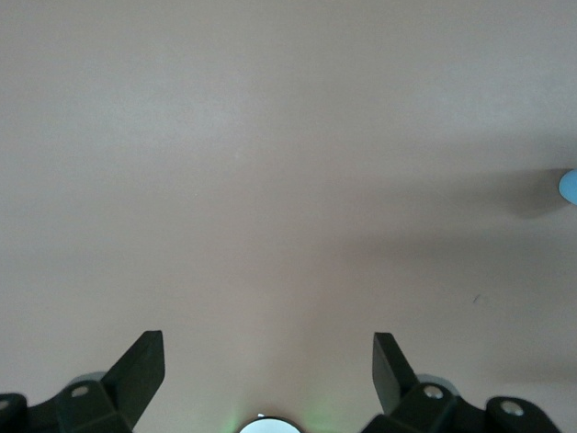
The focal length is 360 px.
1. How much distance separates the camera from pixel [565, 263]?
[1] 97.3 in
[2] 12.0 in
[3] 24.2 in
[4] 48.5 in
[3] 24.2 in
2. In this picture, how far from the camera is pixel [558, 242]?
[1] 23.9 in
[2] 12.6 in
[1] 23.9 in
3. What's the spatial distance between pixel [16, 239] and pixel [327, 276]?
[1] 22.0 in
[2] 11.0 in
[1] 22.0 in
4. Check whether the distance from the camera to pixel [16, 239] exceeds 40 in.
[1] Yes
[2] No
[2] No
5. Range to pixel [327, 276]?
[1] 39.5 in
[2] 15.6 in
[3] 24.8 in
[3] 24.8 in
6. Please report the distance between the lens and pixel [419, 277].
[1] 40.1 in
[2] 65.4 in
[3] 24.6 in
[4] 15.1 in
[3] 24.6 in
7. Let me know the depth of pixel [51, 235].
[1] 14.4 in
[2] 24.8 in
[2] 24.8 in
